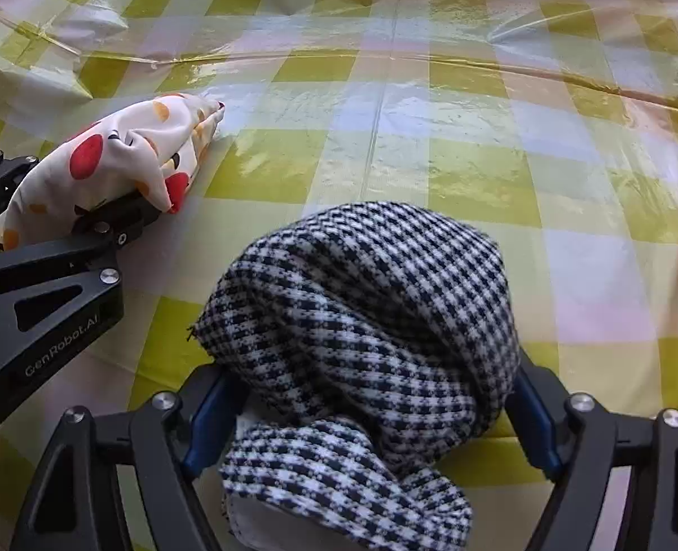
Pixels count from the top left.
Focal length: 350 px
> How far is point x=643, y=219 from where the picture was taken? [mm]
137 mm
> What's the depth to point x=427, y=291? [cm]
8 cm
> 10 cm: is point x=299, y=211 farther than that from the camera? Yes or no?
yes
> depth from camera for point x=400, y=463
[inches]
3 in
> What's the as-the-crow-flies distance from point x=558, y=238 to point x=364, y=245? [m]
0.11 m
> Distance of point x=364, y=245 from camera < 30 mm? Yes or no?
no
